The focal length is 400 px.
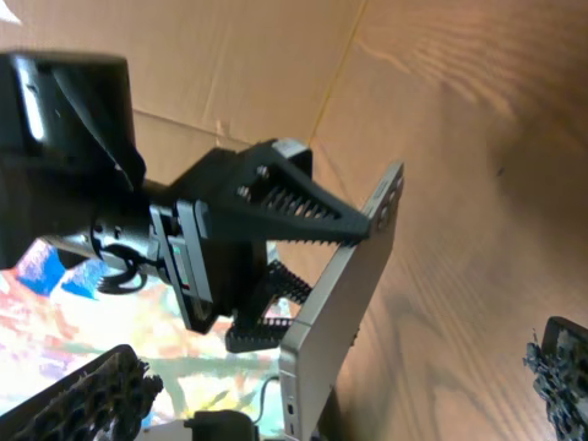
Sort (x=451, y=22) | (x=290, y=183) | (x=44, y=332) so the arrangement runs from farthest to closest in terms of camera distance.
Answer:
(x=44, y=332), (x=451, y=22), (x=290, y=183)

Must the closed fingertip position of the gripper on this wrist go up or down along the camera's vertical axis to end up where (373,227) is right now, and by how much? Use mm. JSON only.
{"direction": "up", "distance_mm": 31}

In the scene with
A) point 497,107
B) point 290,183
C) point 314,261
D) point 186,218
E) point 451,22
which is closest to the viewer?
point 186,218

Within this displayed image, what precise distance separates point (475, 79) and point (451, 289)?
20.2cm

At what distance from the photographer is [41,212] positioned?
0.236 metres

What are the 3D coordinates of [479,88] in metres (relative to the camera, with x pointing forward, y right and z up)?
(0.359, 0.175, 0.124)

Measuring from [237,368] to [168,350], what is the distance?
0.678ft

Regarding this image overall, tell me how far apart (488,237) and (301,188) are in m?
0.186

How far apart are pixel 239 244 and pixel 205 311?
0.045 m

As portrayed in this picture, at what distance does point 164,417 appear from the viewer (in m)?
1.259

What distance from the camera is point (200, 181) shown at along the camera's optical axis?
19.4 centimetres

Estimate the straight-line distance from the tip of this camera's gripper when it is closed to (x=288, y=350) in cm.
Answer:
5.7

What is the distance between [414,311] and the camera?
0.378 meters

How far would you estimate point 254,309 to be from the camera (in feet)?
0.854

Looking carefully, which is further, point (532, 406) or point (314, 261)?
point (314, 261)

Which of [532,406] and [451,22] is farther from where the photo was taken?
[451,22]

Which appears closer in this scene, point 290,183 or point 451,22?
point 290,183

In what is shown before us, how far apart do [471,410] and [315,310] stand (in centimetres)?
20.8

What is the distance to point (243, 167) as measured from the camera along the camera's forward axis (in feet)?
0.672

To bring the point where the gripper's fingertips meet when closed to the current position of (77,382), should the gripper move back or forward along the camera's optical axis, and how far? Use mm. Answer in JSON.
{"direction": "back", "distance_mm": 18}

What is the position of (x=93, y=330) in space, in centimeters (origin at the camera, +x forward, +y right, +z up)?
(105.0, -50.7, -27.9)

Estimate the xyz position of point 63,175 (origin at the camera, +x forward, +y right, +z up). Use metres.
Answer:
(0.231, -0.128, 0.025)

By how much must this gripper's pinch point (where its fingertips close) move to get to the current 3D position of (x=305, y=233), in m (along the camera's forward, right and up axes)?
(0.090, -0.002, 0.028)

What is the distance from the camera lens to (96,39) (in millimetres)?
696

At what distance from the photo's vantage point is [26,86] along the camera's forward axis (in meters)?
0.209

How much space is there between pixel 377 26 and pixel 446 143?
0.341 m

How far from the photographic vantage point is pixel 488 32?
1.201ft
